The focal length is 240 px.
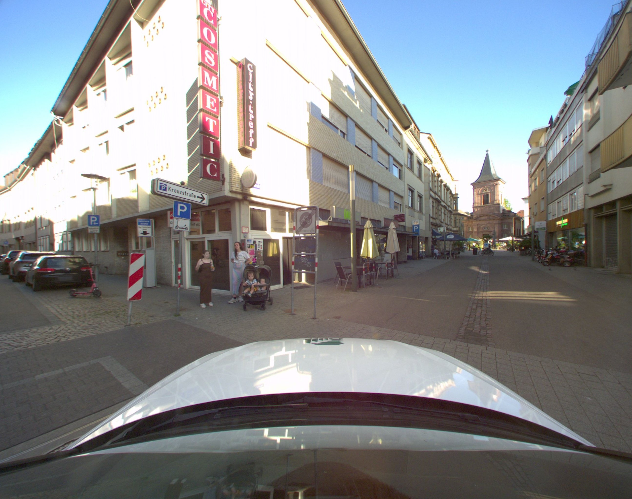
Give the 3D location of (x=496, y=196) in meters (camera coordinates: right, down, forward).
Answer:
(54.68, -15.93, 73.42)

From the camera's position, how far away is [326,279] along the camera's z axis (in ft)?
35.4

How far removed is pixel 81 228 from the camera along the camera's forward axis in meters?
16.0

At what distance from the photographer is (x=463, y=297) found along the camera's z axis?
7.14m

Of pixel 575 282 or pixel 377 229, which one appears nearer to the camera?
pixel 575 282

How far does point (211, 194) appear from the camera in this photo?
22.3 feet

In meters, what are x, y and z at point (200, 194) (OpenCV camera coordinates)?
(-3.27, -1.44, 6.45)

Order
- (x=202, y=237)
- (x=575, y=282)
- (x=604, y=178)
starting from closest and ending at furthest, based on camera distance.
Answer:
(x=202, y=237), (x=575, y=282), (x=604, y=178)

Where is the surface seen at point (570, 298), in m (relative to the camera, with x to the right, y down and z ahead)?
(7.19, 1.43, 6.81)

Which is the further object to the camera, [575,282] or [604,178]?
[604,178]

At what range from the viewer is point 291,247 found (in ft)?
32.9

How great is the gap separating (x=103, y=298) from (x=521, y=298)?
535 inches

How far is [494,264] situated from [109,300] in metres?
23.8

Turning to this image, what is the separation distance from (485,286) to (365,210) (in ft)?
24.1

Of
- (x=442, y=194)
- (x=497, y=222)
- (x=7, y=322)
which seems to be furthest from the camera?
(x=497, y=222)

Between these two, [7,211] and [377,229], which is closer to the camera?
[377,229]

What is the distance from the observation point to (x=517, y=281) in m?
10.3

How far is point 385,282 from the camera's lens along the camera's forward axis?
10.3 m

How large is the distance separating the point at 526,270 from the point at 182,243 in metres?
19.0

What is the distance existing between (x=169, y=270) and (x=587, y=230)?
2411cm

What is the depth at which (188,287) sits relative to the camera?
368 inches

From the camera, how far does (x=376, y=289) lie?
28.2 feet

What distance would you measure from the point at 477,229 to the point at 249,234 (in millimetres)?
87889
